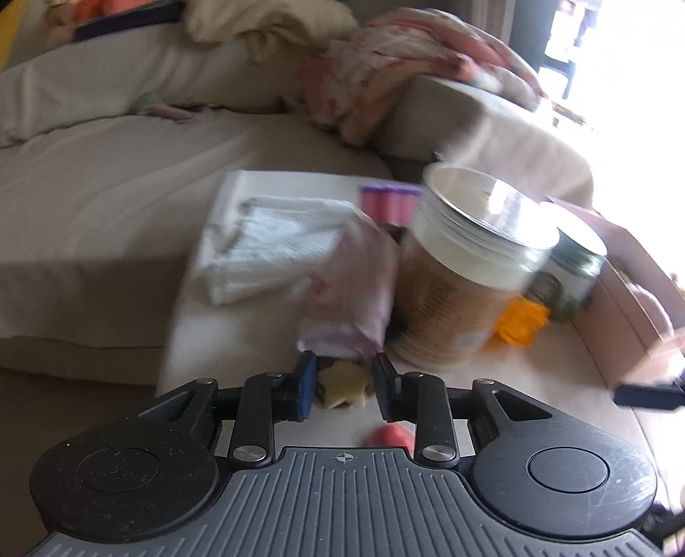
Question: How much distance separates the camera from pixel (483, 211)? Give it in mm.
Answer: about 129 millimetres

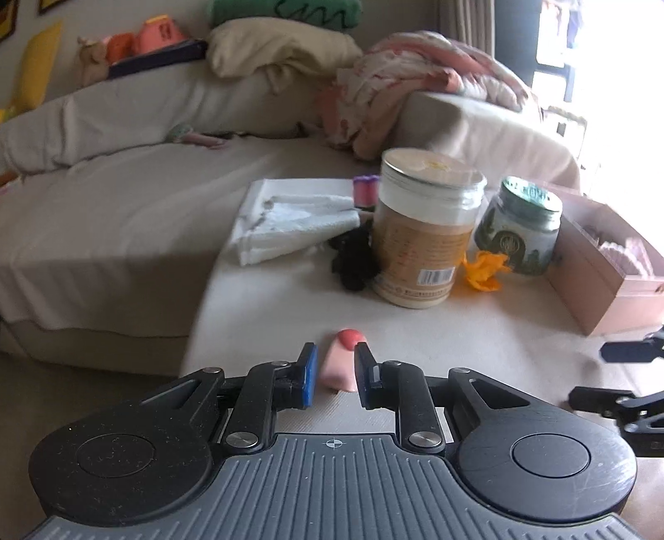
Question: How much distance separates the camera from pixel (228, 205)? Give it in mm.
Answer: about 488 millimetres

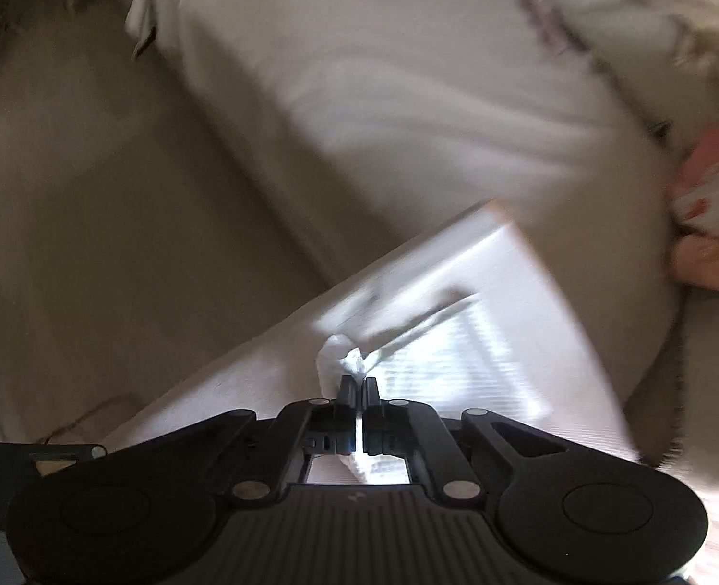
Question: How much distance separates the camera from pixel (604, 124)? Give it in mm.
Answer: about 401 millimetres

